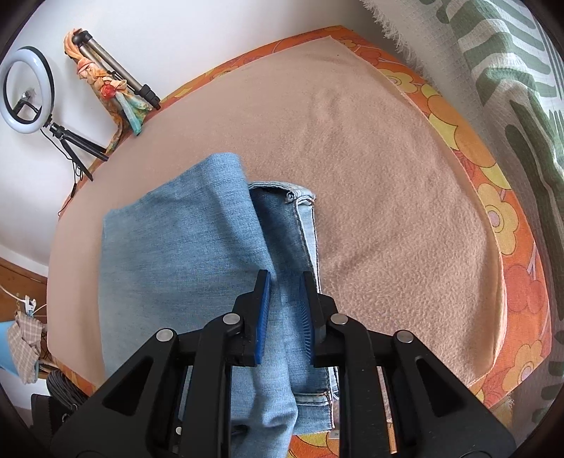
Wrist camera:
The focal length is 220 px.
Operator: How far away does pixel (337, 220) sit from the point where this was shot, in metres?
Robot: 0.17 m.
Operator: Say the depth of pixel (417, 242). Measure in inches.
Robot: 5 in.
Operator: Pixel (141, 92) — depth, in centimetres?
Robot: 33 cm.
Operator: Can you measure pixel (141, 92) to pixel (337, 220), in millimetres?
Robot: 477 mm.
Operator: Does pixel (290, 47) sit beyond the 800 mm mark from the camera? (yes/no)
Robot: No.
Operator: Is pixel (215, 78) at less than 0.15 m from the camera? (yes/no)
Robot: No.
